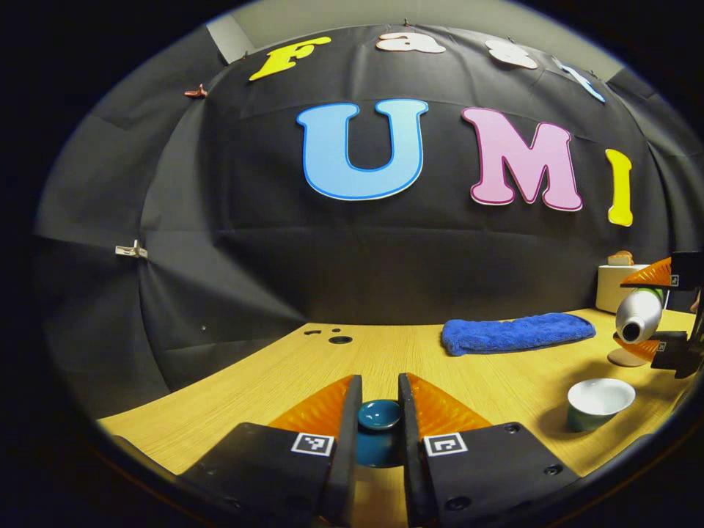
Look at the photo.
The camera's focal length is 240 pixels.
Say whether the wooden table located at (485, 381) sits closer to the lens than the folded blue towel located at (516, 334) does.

yes

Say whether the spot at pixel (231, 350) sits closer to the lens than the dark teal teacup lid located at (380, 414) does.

no

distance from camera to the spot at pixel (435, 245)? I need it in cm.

About 53.5 cm from the camera.

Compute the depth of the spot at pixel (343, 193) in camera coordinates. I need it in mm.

I'd estimate 532 mm.

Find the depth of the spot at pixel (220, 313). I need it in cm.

The depth is 54.2 cm.

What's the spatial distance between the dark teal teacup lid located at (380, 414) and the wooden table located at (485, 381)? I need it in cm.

I get 27.2 cm.

